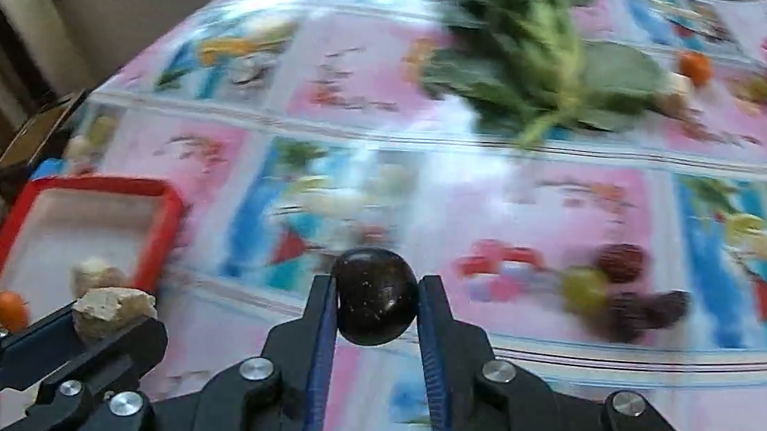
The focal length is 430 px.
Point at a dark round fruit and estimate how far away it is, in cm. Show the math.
Location: (377, 287)
Edges: (370, 247), (382, 343)
Apparent span = sqrt((382 - 370)**2 + (343 - 247)**2) = 97 px
Physical span ~ 2.6 cm
Depth = focal length * physical span / apparent span = 430 * 2.6 / 97 = 11.5 cm
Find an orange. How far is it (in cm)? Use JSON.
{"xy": [19, 313], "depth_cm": 22.7}
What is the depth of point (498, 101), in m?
0.288
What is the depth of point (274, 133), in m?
0.320
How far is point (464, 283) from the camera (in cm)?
21.5
